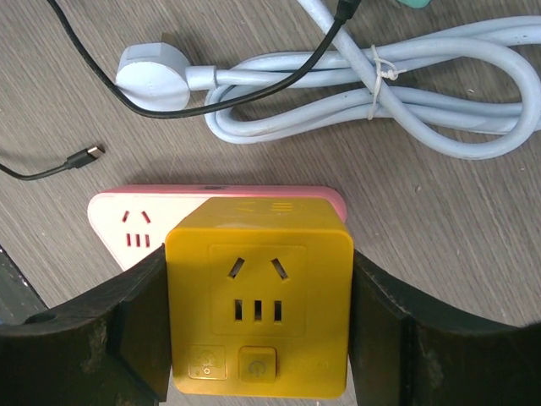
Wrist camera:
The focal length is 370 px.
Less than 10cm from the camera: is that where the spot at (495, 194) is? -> Nope
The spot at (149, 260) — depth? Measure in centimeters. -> 12.0cm
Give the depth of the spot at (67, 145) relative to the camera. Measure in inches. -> 9.6in
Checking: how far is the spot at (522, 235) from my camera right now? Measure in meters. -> 0.195m
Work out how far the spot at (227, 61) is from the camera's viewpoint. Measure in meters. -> 0.199m
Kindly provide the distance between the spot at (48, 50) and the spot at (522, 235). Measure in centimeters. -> 29.4cm
